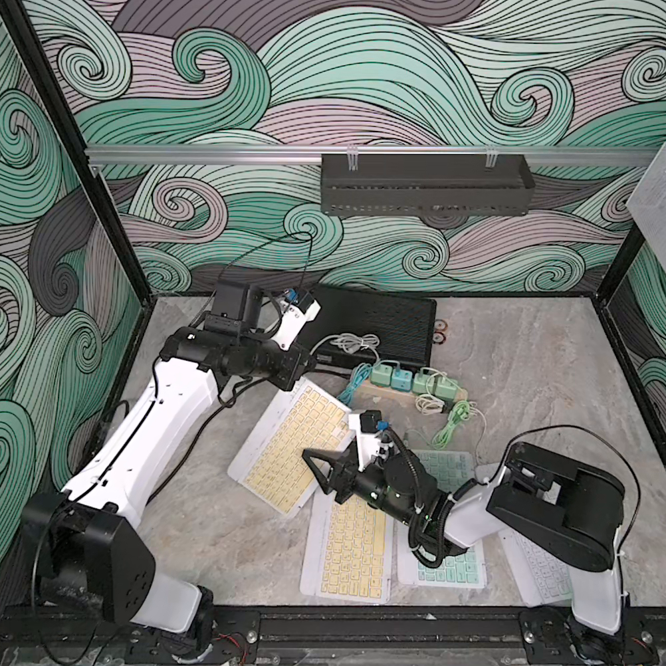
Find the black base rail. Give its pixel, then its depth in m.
(61, 629), 0.762 m
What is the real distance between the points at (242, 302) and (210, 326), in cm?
5.1
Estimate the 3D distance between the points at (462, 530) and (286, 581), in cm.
34.7
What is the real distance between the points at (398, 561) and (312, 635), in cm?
17.7
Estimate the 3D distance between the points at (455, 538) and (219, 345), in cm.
41.6
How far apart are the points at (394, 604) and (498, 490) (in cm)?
36.6
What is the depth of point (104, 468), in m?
0.448
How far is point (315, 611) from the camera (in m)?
0.780
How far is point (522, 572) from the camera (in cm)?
81.0
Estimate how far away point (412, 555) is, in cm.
70.6
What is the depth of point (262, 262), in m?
1.217
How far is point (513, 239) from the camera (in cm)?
116.2
